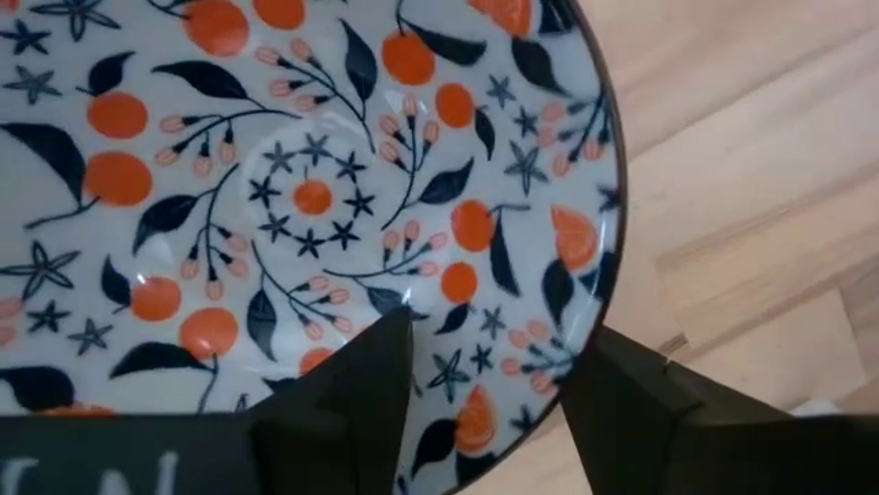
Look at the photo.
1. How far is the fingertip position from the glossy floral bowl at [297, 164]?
My estimate: 0.064 m.
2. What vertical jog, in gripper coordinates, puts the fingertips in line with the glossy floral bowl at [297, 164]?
It's 0.037 m up.
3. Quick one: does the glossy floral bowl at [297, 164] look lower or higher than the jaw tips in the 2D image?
In the 2D image, the glossy floral bowl at [297, 164] appears higher than the jaw tips.
